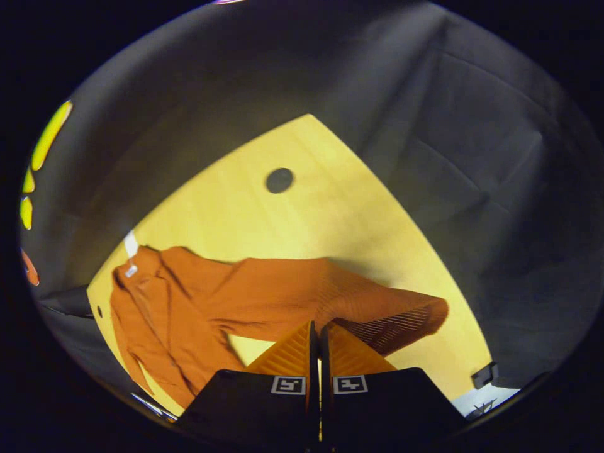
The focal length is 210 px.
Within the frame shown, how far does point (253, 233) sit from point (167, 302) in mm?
232

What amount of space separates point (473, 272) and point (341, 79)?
3.101 ft

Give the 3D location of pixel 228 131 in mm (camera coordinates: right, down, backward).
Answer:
(-147, -211, -338)

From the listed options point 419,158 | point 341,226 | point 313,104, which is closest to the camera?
point 341,226

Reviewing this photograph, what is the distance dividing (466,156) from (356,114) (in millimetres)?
350

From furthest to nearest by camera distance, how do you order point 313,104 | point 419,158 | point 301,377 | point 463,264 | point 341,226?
point 463,264 > point 419,158 > point 313,104 > point 341,226 > point 301,377

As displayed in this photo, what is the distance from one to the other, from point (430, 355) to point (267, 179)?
0.442 meters

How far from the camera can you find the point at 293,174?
1.159 feet

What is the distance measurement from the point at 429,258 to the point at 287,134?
0.383 m

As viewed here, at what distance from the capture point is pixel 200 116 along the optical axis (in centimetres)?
26.2

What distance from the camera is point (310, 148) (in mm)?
367

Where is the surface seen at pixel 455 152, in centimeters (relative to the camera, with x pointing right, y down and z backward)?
(44.9, -25.8, -43.7)

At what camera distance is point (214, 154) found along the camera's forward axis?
38.2 cm

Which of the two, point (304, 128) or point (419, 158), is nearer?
point (304, 128)

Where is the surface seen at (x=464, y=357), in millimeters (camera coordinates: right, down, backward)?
(262, 248, -180)

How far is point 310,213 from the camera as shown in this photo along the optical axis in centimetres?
31.8

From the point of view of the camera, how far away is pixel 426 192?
0.651 m

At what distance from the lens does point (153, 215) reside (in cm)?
40.6

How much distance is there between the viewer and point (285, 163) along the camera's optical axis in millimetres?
367

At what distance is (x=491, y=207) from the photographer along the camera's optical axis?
423 millimetres

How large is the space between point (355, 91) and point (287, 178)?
29.8 cm

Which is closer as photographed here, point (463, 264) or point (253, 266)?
point (253, 266)

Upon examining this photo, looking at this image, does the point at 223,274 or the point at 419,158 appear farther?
the point at 419,158
